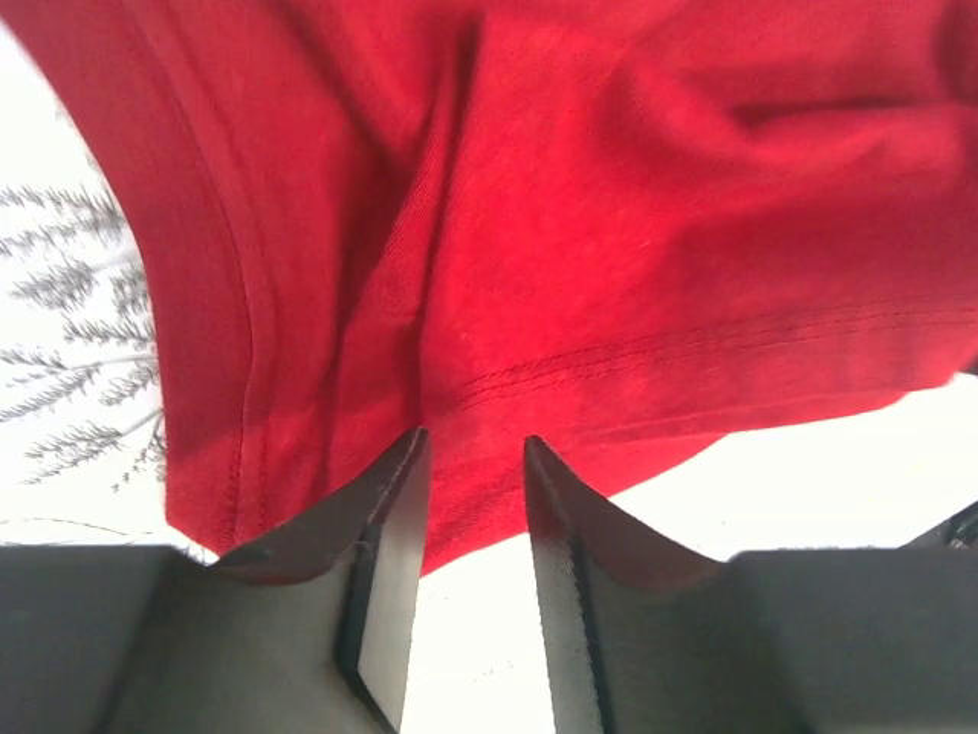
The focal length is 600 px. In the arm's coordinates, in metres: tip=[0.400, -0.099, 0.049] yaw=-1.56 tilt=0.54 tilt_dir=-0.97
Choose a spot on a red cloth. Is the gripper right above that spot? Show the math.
Red cloth: at (627, 230)
Spot straight below the gripper: (450, 416)
Error right in the image: about 0.053 m
Error up in the image: about 0.041 m
Image right, in the arm's axes = (cos(yaw), sin(yaw)) = (cos(-1.56), sin(-1.56)) = (0.011, -1.000)
Image up, in the arm's axes = (-sin(yaw), cos(yaw)) = (1.000, 0.011)
Move = error right * image right + error up * image up = 0.053 * (0.011, -1.000) + 0.041 * (1.000, 0.011) = (0.042, -0.053) m
Goal = tip + move = (0.400, -0.099) + (0.042, -0.053) = (0.442, -0.152) m
Length of the move = sqrt(0.042^2 + (-0.053)^2) = 0.068 m
Lined up (within 0.02 m)? 0.068 >= 0.02, so no
